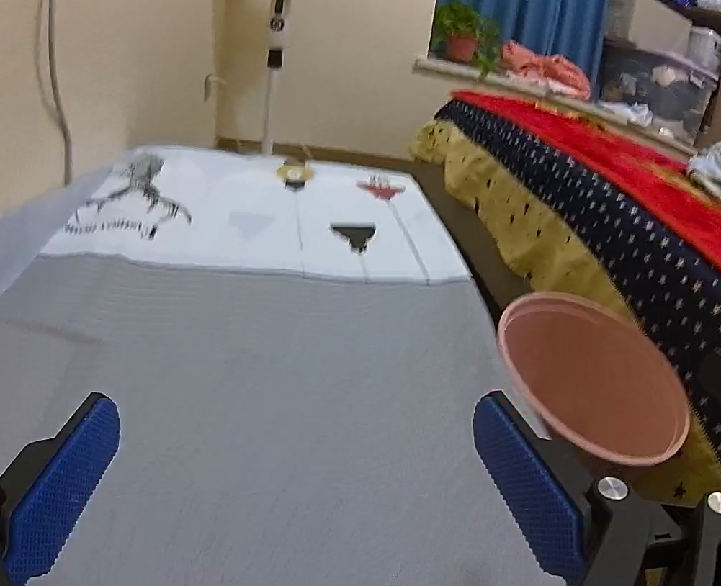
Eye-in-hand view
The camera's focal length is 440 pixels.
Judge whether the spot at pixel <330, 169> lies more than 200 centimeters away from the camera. no
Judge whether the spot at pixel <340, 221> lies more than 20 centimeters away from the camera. yes
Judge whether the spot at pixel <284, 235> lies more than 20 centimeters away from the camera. yes
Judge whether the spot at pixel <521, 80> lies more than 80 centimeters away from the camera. yes
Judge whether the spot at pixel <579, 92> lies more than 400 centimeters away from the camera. no
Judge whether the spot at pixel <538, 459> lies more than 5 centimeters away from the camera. yes
